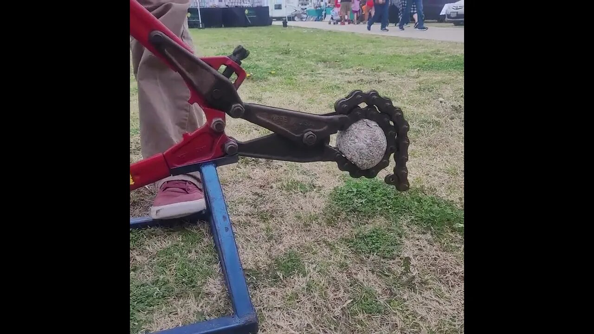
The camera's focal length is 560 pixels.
### please estimate depth for the maroon sneaker
Tell me briefly.
Estimated at 1.29 m.

### Can you estimate how wide the maroon sneaker actually is? Answer in a sentence.
I'd say 0.09 m.

### Give me the range from the camera to the white shoe sole. Tell me briefly.
Somewhere near 1.27 m.

